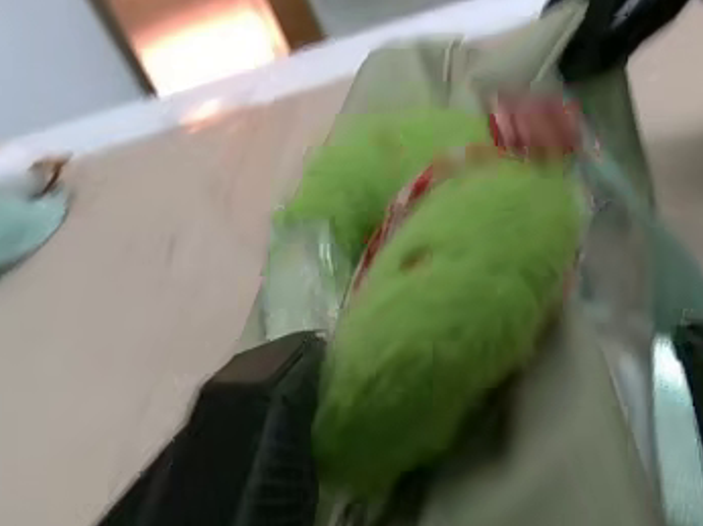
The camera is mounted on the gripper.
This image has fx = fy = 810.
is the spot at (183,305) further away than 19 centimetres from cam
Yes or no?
Yes.
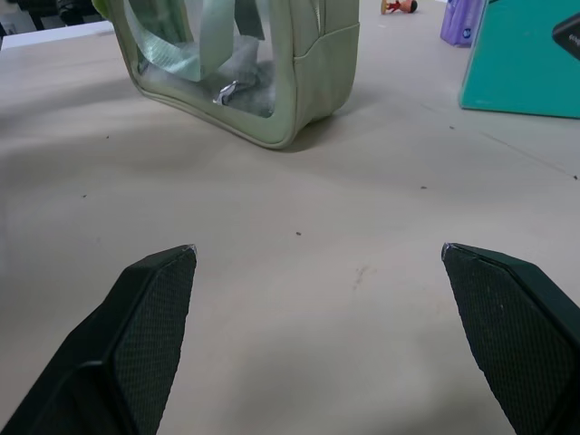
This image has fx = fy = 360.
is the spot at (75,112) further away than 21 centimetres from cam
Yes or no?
Yes.
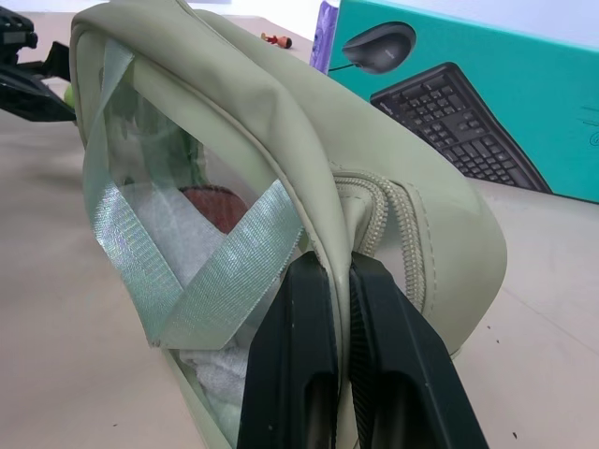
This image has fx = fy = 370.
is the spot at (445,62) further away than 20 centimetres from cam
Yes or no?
Yes.
